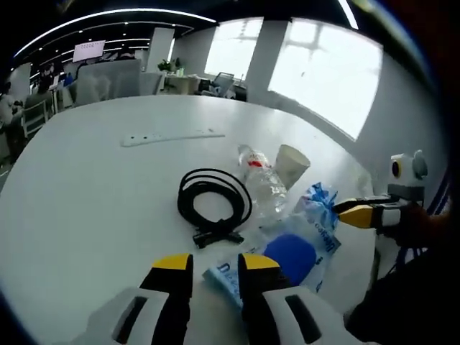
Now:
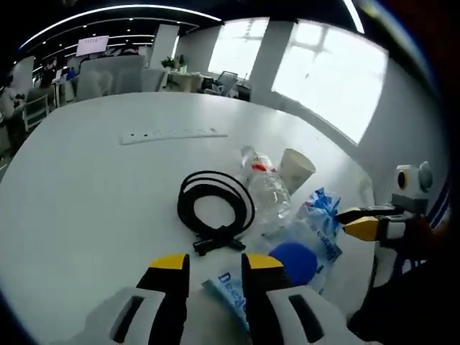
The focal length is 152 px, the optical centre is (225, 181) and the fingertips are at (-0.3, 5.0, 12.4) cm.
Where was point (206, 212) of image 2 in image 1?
[205, 207]
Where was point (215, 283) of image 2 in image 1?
[215, 273]
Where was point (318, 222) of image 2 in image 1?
[316, 215]
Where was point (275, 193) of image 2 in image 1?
[272, 187]
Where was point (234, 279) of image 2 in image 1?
[233, 270]
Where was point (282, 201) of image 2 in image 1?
[279, 194]
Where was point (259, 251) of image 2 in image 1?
[257, 245]
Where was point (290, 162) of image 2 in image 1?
[285, 157]
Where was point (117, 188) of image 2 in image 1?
[118, 188]
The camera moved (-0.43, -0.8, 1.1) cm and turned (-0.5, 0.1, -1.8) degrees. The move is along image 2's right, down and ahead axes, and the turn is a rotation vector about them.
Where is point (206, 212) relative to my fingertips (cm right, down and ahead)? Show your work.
In image 1: (205, 207)
Lens distortion: small
With the camera's turn undone = (205, 207) rotated by (0.5, -0.1, 1.8) degrees = (204, 205)
Parallax in y = 205 - 212 = -7 px, too small to triangulate
Depth ≈ 21.8 cm
Right of the camera = (x - centre x) · depth / focal length = (206 - 225) · 21.8 / 152 = -2.7 cm
Down from the camera = (y - centre y) · depth / focal length = (212 - 181) · 21.8 / 152 = 4.4 cm
From the fingertips = (right, down, depth) - fingertips = (-2.7, 4.4, 21.8) - (-0.3, 5.0, 12.4) = (-2.4, -0.6, 9.4) cm
Between the fingers? no
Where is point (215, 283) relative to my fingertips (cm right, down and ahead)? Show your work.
In image 1: (215, 273)
Lens distortion: too large to triangulate
Depth ≈ 13.7 cm
Right of the camera ≈ -1.1 cm
Down from the camera ≈ 11.0 cm
From the fingertips = (right, down, depth) - fingertips = (-1.1, 11.0, 13.7) - (-0.3, 5.0, 12.4) = (-0.8, 6.0, 1.3) cm
Between the fingers? no
